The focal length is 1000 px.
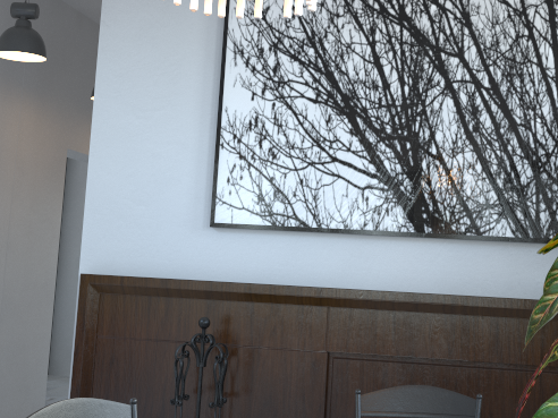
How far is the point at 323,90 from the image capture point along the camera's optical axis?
510cm

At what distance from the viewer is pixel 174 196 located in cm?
526

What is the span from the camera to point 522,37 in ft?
16.1

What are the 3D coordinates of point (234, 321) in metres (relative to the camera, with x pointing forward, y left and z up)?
(5.11, 0.22, -0.56)

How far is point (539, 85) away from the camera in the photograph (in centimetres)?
488

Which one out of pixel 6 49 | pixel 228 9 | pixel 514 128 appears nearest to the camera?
pixel 514 128

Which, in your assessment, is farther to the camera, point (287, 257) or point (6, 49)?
point (6, 49)

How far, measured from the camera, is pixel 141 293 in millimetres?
5209

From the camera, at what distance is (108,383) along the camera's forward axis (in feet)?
17.1

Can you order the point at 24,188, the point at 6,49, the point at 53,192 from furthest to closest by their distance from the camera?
the point at 53,192, the point at 24,188, the point at 6,49

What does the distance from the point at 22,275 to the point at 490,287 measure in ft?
13.1

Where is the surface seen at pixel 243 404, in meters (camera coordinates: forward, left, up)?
(5.07, 0.17, -0.97)

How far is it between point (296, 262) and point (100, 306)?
1.04 metres

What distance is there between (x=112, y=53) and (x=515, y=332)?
2536 millimetres

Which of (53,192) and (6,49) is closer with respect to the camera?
(6,49)

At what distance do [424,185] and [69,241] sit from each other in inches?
283

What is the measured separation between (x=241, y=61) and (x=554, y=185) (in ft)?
5.61

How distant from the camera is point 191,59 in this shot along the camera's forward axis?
5.29 m

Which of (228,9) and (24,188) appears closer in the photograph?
(228,9)

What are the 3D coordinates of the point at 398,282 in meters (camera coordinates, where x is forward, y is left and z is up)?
(4.99, -0.59, -0.36)

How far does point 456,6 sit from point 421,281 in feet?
4.59

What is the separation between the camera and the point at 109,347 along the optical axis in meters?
5.23

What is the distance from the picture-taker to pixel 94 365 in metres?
5.24
